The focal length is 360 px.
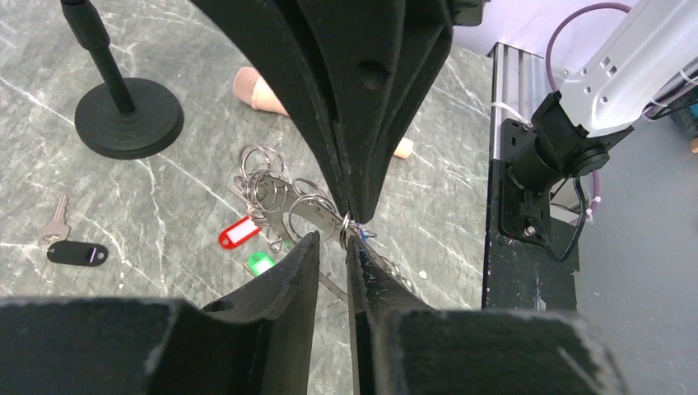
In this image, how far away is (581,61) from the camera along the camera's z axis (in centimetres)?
63.3

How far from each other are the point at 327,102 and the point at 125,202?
35.1 centimetres

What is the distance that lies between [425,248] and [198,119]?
314mm

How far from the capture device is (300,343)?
0.314ft

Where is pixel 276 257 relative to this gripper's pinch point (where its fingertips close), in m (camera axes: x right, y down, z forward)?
(-0.070, 0.044, 0.225)

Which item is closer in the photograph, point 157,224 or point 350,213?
point 350,213

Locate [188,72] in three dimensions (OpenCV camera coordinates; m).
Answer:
(-0.210, -0.167, 0.464)

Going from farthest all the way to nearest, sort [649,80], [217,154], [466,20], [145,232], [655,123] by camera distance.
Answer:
1. [655,123]
2. [217,154]
3. [145,232]
4. [649,80]
5. [466,20]

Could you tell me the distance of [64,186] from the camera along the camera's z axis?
362 millimetres

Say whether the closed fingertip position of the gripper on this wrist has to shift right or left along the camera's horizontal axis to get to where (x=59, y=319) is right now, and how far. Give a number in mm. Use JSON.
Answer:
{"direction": "left", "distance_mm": 21}

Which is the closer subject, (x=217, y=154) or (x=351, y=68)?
(x=351, y=68)

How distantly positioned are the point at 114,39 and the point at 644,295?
76.2 cm

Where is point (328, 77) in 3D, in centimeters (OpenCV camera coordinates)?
(-0.5, -3.3, 9.6)

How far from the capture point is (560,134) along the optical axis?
381 millimetres

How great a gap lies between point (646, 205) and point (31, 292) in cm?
76.3

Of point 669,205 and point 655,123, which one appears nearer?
point 669,205

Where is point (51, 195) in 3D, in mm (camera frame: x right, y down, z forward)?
(-300, -4, 355)

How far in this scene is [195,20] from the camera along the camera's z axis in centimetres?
51.1

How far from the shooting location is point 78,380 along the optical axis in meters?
0.030

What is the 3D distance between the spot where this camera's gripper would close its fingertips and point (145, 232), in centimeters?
28.9

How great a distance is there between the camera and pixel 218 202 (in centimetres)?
38.9

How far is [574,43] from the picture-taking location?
60.9cm

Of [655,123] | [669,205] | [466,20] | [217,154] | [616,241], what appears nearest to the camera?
[466,20]

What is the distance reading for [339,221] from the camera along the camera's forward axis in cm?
16.1

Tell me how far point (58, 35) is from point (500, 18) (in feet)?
2.161

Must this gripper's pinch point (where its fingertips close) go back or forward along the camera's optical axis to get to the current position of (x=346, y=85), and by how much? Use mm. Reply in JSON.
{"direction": "back", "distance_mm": 60}
